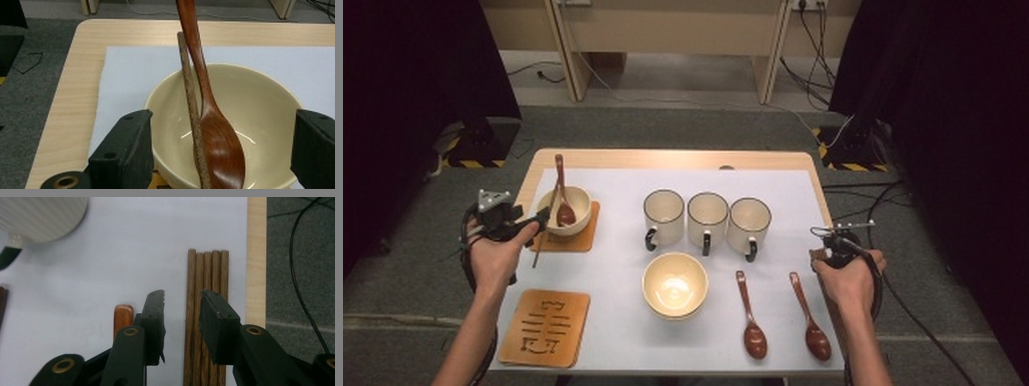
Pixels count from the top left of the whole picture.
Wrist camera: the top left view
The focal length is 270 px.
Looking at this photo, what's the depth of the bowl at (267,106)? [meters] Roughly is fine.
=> 0.23
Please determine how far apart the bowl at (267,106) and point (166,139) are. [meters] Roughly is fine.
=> 0.09
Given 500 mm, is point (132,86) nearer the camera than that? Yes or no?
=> Yes
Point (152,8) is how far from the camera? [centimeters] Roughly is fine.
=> 177
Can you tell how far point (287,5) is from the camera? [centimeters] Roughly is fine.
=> 167
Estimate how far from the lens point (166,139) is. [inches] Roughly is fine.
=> 9
